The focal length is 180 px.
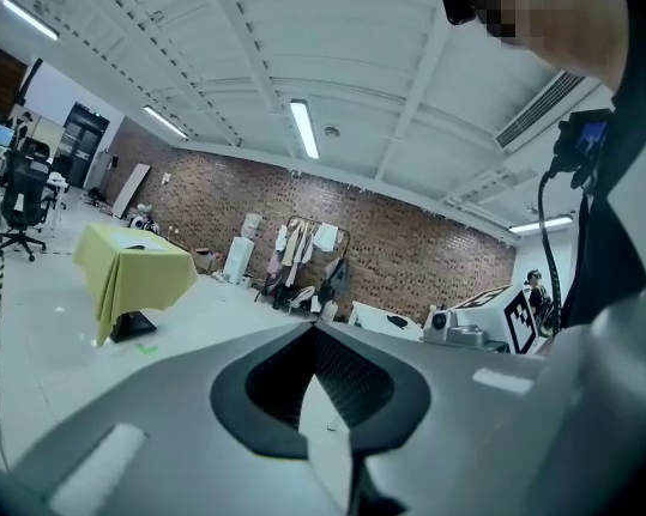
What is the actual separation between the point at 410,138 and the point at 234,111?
2.945 m

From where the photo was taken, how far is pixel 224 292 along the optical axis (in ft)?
8.596

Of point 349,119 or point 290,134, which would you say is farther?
point 290,134

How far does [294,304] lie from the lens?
2786 mm

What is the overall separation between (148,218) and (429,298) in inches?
259.01

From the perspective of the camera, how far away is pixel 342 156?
3.083m

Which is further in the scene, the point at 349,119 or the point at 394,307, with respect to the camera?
the point at 394,307

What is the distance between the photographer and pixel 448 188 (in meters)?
2.862

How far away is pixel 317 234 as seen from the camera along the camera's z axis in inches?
112.91

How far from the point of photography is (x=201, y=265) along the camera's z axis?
2.888m

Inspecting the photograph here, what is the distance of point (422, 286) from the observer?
10.344 ft

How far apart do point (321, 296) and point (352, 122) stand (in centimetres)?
264.1

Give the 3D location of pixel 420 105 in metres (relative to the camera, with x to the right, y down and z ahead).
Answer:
(1.090, -1.597, 1.444)

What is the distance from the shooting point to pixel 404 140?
82.81 inches

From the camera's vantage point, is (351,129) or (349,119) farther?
(351,129)

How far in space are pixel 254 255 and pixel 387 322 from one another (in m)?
2.766

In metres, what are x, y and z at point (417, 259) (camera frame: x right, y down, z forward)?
(1.723, 0.047, 3.152)
